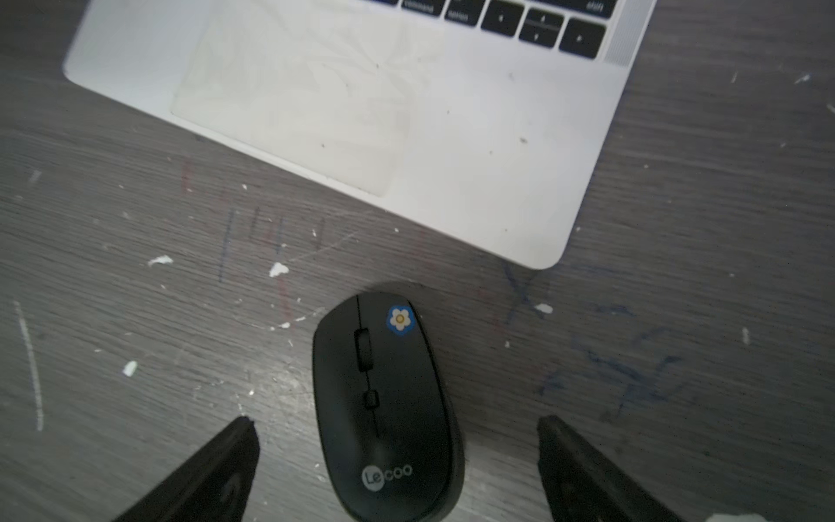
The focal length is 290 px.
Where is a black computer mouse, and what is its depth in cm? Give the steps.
Location: (392, 446)
Edges: (319, 430), (445, 394)
Apparent size = sqrt((445 - 319)**2 + (430 - 394)**2) = 131 px
Physical size ~ 5.5 cm
Depth = focal length * physical size / apparent size = 290 * 5.5 / 131 = 12.2 cm
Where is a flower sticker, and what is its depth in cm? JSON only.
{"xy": [401, 316], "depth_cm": 12.8}
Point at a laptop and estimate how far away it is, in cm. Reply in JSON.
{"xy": [442, 107], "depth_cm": 14.6}
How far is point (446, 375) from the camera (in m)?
0.143
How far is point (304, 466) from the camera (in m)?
0.150
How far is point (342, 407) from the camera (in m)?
0.122
